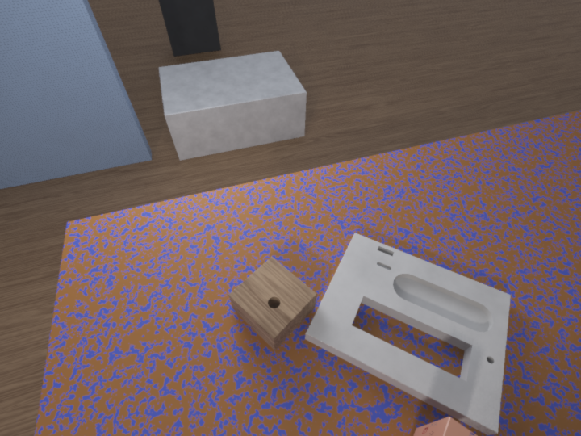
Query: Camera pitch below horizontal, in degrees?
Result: ~51 degrees
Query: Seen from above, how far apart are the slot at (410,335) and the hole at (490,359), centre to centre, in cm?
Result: ~8.3 cm
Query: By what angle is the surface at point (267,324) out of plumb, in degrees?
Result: ~89 degrees
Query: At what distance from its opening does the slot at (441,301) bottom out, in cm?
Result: ~1.0 cm
